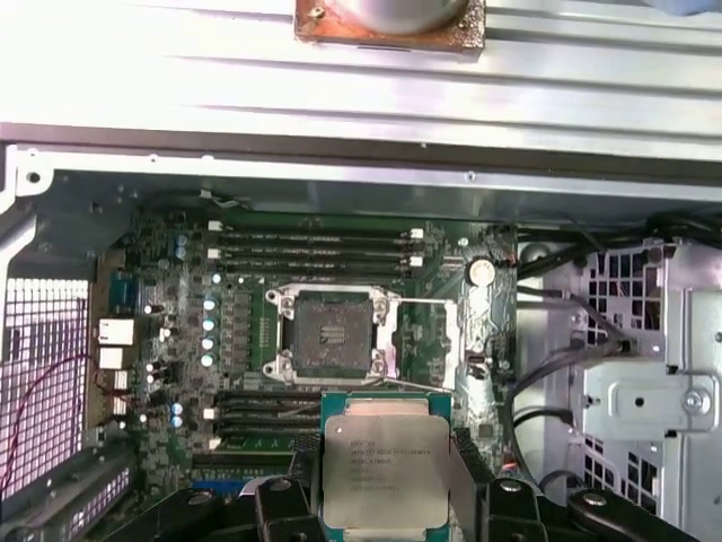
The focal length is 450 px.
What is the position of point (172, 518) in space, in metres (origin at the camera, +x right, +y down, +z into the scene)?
(-0.039, 0.051, 0.094)

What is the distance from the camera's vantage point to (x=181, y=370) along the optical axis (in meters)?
0.334

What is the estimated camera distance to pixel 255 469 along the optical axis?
1.067ft

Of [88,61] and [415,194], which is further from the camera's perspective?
[88,61]

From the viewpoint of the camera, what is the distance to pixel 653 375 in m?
0.273

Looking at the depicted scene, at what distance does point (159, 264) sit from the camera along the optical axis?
334 millimetres

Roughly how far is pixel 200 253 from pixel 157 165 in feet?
0.498

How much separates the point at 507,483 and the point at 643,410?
214 mm

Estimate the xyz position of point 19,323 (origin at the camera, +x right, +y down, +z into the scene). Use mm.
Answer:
(-175, 25, 229)

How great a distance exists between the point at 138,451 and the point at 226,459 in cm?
6.6

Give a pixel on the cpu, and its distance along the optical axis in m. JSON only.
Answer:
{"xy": [384, 469], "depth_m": 0.151}

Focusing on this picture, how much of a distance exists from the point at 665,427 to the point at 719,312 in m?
0.080

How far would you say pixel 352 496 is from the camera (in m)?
0.151

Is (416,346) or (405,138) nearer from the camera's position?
(416,346)

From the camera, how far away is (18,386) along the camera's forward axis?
230mm

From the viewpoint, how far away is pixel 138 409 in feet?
1.073

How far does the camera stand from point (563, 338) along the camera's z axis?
36.8cm

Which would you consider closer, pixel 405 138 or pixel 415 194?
pixel 415 194
